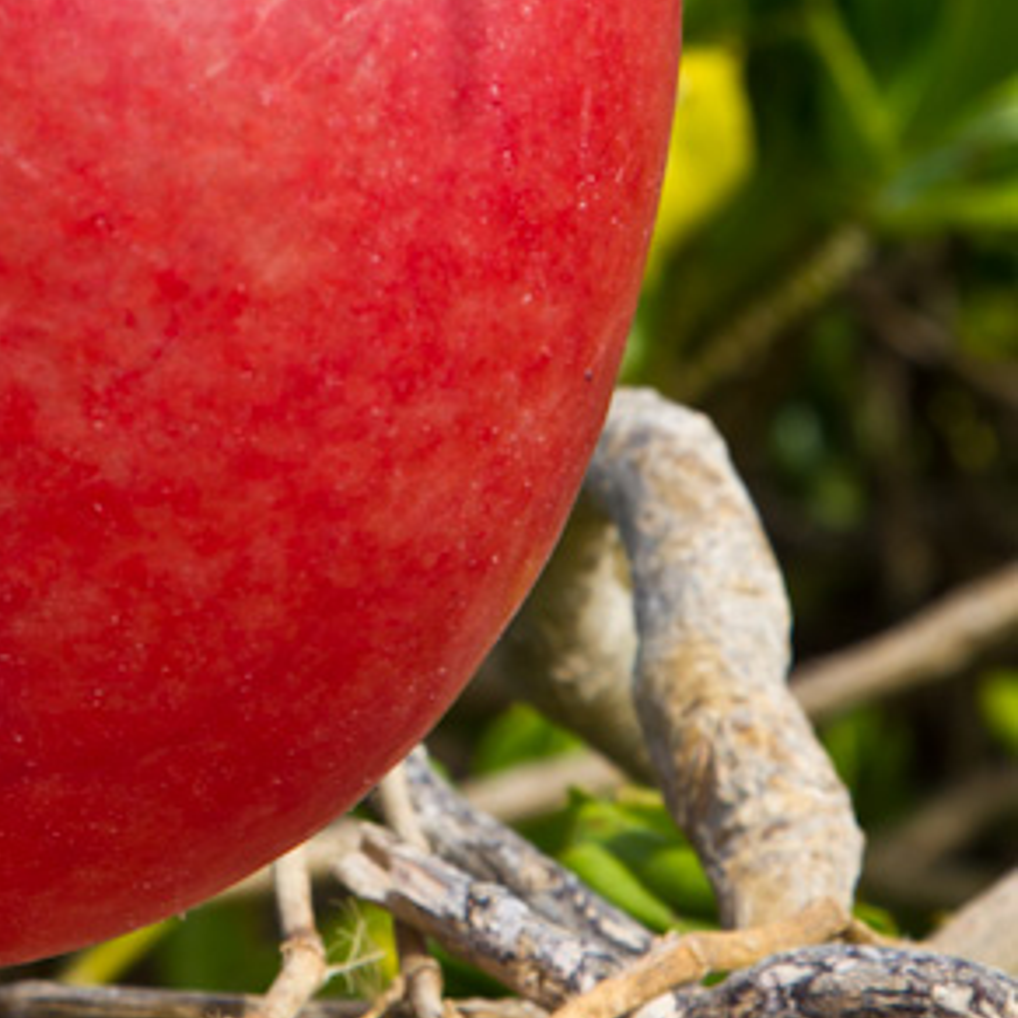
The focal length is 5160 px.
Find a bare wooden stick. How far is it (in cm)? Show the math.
Position in the image: (718, 669)
Opposite edges: (634, 390), (788, 907)
Span in pixels = √((788 − 634)² + (907 − 390)²) = 539 px
Real span ≈ 7.0 cm
Distance from the camera = focal length × real span ÷ span in pixels = 5160 × 7.0 ÷ 539 = 67.0 cm
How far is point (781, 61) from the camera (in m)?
0.868
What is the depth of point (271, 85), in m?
0.507
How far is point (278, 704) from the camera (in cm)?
52.5
